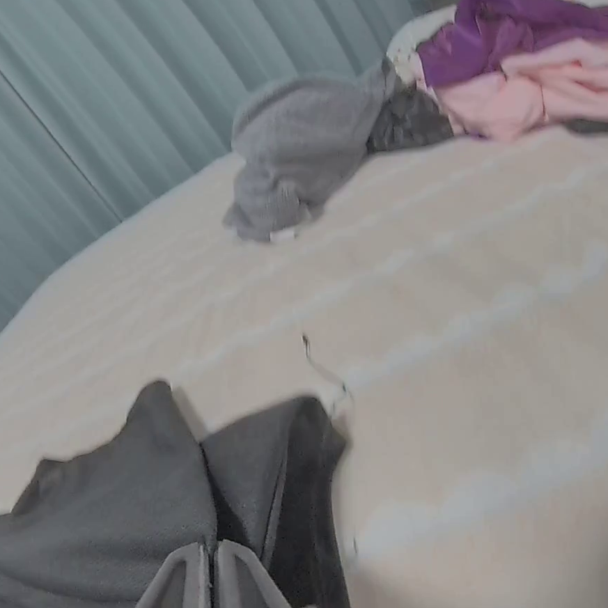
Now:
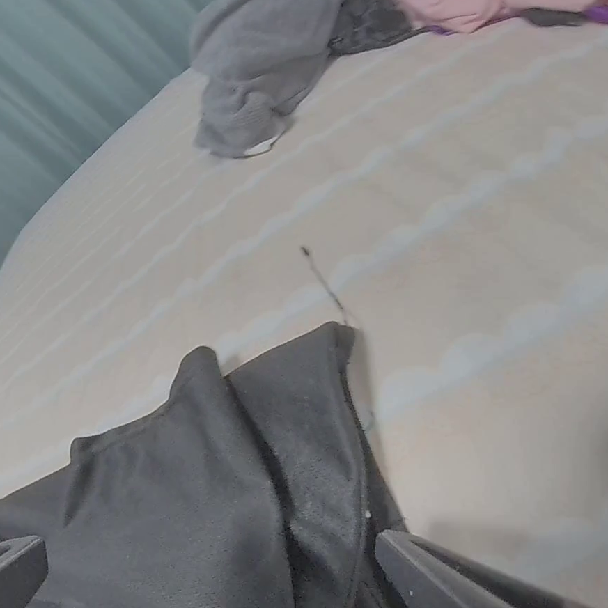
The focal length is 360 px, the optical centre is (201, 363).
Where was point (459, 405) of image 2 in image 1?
[458, 553]
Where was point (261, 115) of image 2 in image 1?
[290, 202]
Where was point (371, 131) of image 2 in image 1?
[399, 230]
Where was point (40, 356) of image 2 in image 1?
[31, 403]
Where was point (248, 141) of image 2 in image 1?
[274, 226]
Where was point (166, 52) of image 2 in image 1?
[212, 127]
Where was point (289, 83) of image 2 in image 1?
[323, 175]
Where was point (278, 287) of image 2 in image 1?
[277, 384]
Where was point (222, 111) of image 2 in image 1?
[253, 193]
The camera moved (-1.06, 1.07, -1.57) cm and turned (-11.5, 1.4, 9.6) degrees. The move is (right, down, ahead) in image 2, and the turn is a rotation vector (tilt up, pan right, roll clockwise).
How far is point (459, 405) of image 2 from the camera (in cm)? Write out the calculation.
Match in image 1: (458, 553)
Lens distortion: too large to triangulate
Depth by eye ≈ 11.9 cm
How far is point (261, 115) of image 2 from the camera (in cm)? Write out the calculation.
Match in image 1: (290, 202)
Lens distortion: too large to triangulate
Depth by eye ≈ 28.8 cm
